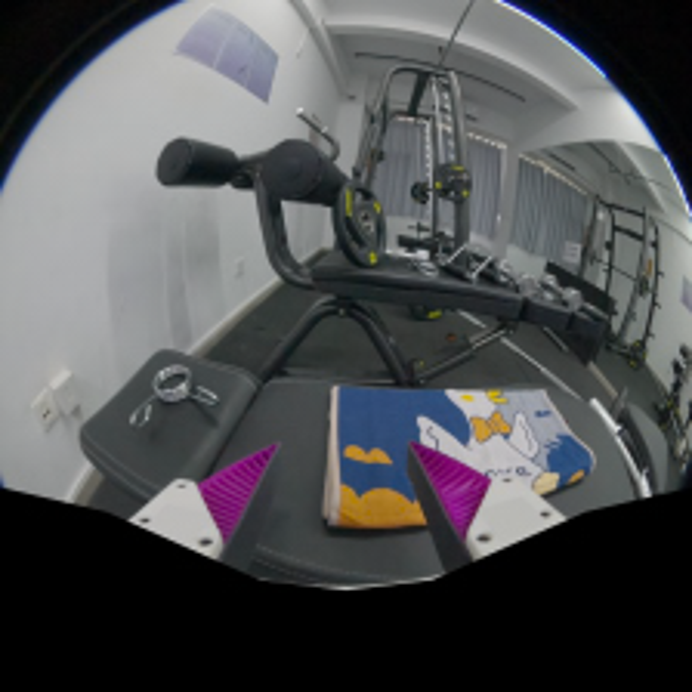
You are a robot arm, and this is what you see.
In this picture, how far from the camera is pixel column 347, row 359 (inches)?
57.7 in

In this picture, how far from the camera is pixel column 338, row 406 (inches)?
12.8 in

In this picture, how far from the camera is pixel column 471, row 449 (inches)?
10.8 in

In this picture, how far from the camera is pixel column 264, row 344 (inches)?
57.5 in

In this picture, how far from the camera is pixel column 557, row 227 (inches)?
144.9 in

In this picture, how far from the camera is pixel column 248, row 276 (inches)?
66.9 in

